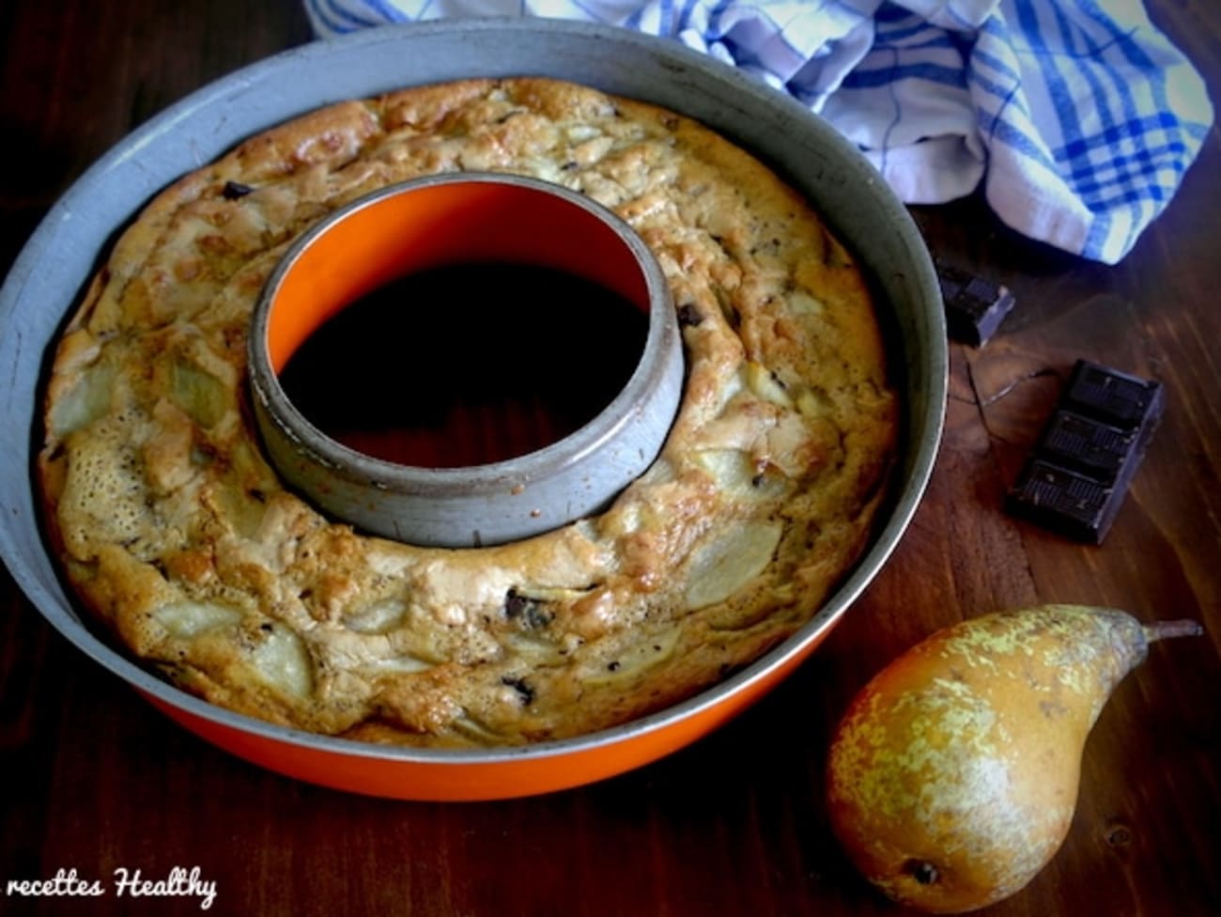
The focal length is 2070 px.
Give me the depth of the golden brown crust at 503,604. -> 19.7in
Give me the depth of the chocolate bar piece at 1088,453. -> 22.9in
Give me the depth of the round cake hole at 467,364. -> 23.4in
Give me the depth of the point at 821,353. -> 21.3in
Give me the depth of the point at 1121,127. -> 25.4in
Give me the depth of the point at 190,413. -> 20.9in
